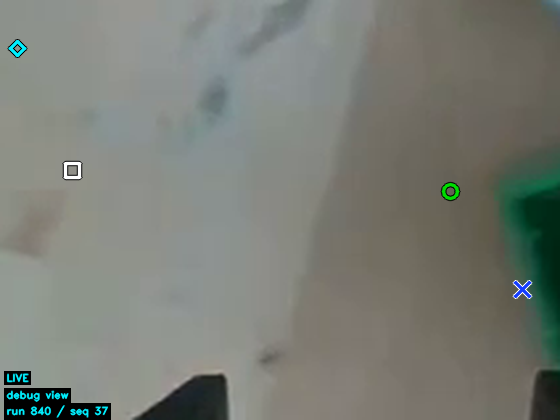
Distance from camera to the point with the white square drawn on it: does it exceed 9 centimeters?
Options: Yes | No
Yes
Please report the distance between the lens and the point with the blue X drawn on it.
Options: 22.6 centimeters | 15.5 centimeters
15.5 centimeters
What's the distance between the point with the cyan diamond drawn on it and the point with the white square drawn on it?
2.4 centimeters.
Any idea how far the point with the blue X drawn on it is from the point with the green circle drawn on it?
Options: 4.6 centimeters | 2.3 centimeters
2.3 centimeters
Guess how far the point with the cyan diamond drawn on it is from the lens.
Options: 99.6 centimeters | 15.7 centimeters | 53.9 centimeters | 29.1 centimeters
15.7 centimeters
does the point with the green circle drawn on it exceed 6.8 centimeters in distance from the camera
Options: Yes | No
Yes
